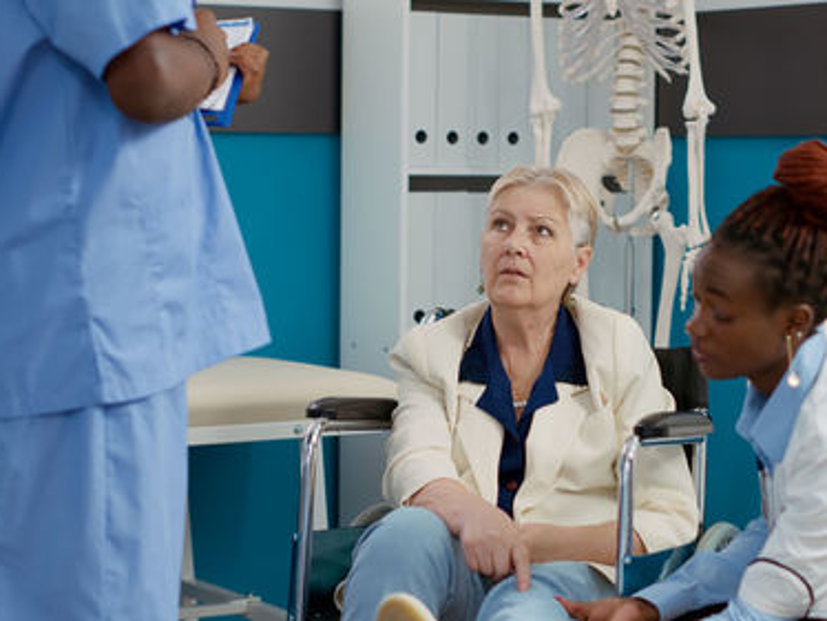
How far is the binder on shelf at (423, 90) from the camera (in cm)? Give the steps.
Edge pixels: (422, 12), (421, 168)
Actual span ≈ 34.7 cm
Apparent span = √((422 - 421)² + (168 - 12)²) = 156 px
Focal length ≈ 1560 px
Depth = focal length · actual span / apparent span = 1560 · 34.7 / 156 = 347.0 cm
